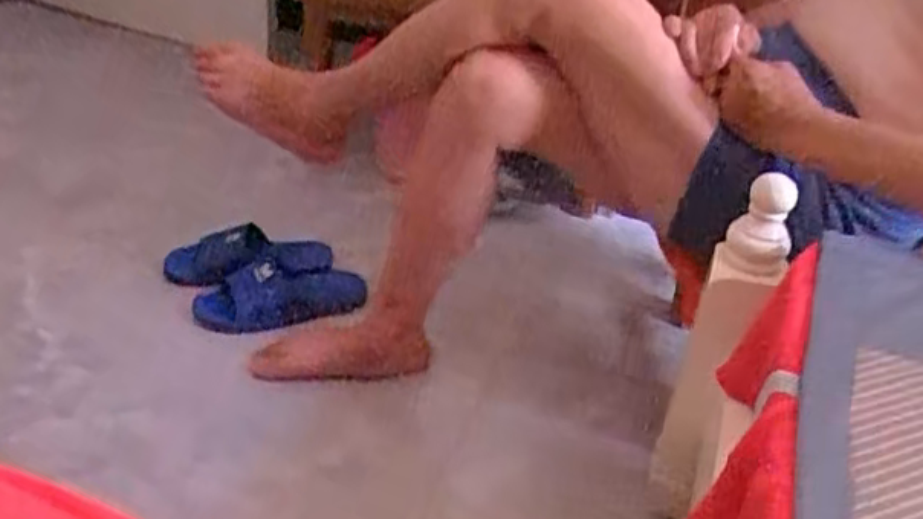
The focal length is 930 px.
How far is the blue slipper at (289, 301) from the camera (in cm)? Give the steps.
Opposite edges: (192, 313), (363, 279)
True size parallel to the image plane: about 25.5 cm
Size in pixels = sqrt((363 - 192)^2 + (313 - 279)^2) = 174 px
Distance = focal length * true size / size in pixels = 930 * 25.5 / 174 = 136.3 cm
